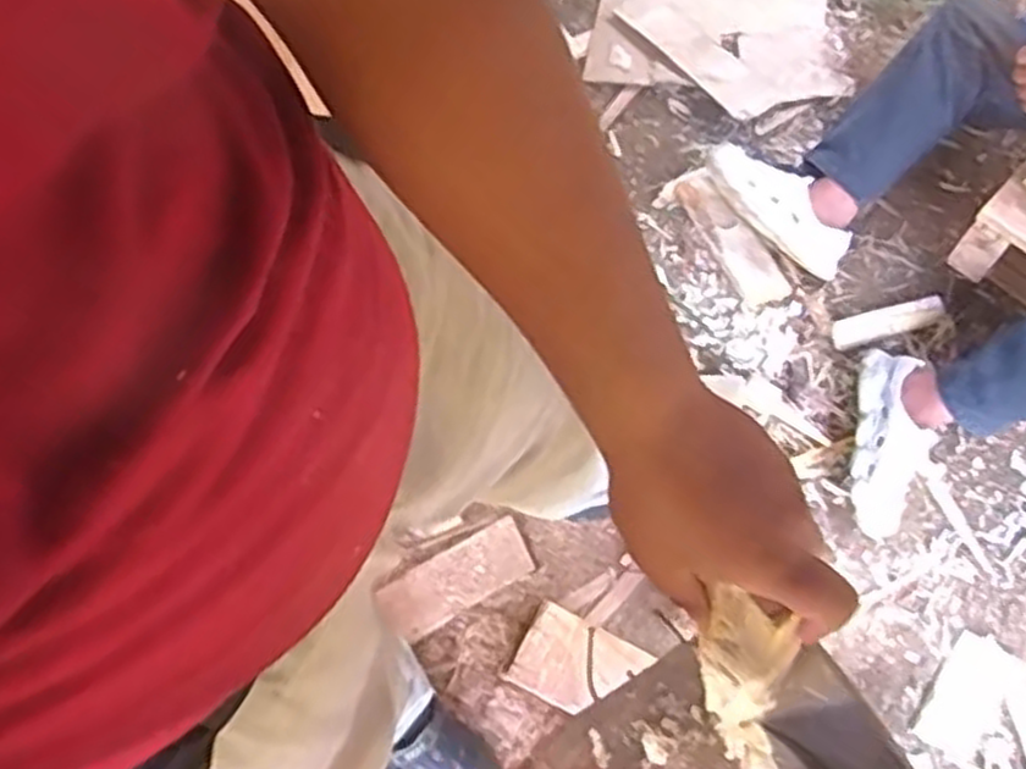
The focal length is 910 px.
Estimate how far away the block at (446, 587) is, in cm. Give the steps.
Edge pixels: (388, 618), (524, 539)
Physical size ≈ 22.4 cm
Apparent size = √((524 - 388)² + (618 - 539)²) = 157 px
Distance from the camera = focal length × physical size / apparent size = 910 × 22.4 / 157 = 129.8 cm
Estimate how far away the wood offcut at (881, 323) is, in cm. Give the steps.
Edge pixels: (831, 338), (944, 306)
Physical size ≈ 19.1 cm
Apparent size = √((944 - 831)² + (338 - 306)²) = 117 px
Distance from the camera = focal length × physical size / apparent size = 910 × 19.1 / 117 = 148.6 cm
